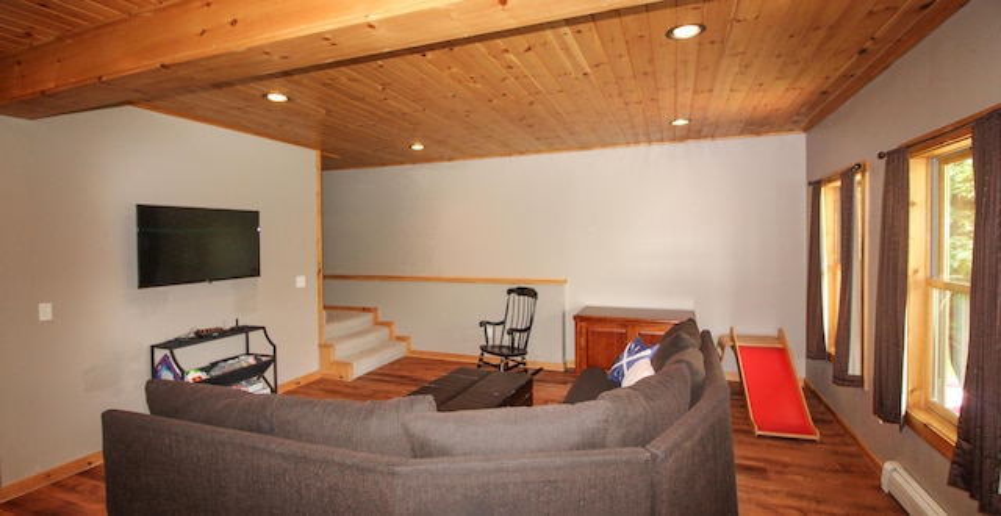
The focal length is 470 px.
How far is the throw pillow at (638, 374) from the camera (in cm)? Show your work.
Edges: (621, 385), (654, 369)
True size ≈ 22.5 cm
Apparent size = √((654 − 621)² + (385 − 369)²) = 37 px
Distance from the camera = focal length × true size ÷ apparent size = 470 × 22.5 ÷ 37 = 285.8 cm
